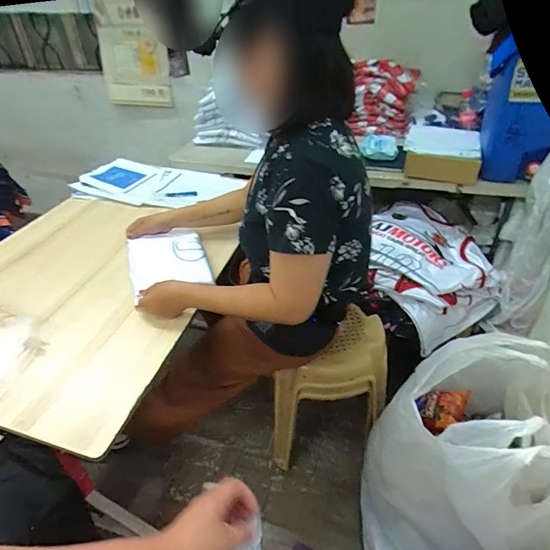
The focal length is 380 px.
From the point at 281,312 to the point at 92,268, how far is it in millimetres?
534

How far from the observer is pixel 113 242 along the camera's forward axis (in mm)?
1031

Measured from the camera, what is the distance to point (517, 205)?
1177 millimetres

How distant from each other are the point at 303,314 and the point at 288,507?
0.71m

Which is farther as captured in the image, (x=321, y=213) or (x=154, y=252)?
(x=154, y=252)

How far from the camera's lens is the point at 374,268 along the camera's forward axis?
1132 millimetres

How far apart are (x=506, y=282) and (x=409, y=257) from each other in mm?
330

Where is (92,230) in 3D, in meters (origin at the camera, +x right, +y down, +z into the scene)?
(-0.504, -0.122, 1.056)

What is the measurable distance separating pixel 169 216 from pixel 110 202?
28.9 cm

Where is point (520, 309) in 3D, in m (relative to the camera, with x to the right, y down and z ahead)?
(0.678, 0.097, 1.060)

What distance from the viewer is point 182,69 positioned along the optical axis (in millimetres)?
1563

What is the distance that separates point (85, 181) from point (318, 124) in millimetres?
957

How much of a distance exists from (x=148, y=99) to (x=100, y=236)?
3.760ft

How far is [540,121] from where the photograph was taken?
3.244ft

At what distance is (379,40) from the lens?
54.21 inches

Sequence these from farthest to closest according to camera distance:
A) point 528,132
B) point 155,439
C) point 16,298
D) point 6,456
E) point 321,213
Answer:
point 155,439
point 528,132
point 16,298
point 6,456
point 321,213

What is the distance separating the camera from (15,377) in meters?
0.72

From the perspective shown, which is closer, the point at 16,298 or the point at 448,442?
the point at 448,442

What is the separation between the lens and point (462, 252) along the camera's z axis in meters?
1.19

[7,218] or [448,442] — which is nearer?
[448,442]

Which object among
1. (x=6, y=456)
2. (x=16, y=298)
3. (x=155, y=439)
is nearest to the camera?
(x=6, y=456)

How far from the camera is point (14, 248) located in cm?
104.8

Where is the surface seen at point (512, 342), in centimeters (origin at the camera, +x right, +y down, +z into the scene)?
(51.3, 14.6, 82.8)
